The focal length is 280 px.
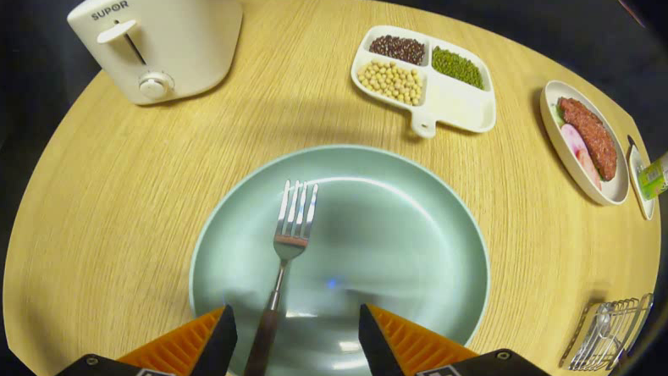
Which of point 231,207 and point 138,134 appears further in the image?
point 138,134

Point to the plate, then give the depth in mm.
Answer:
(417, 238), 198 mm

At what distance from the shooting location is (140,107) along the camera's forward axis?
0.24 meters

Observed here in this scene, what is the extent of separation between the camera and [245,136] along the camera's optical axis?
234 millimetres

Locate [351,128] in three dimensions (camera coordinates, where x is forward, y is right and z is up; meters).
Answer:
(0.247, 0.017, 0.062)

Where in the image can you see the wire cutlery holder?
(607, 335)

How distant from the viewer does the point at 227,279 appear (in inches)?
6.76

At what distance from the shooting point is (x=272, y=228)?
0.633 feet

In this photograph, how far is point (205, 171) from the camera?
0.22 metres

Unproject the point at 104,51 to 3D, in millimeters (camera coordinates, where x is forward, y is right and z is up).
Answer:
(135, -174, 130)

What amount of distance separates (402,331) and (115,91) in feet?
1.33

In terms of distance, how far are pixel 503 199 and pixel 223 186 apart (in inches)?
9.90

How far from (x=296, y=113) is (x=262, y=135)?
4.2 cm

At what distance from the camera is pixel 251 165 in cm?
22.3

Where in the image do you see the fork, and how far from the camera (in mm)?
(278,290), 165 mm

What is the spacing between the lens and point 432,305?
0.585 ft

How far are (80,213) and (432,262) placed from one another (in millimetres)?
326

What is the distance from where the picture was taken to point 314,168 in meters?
0.20

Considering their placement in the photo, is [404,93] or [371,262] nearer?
[371,262]

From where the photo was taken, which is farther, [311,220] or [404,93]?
[404,93]
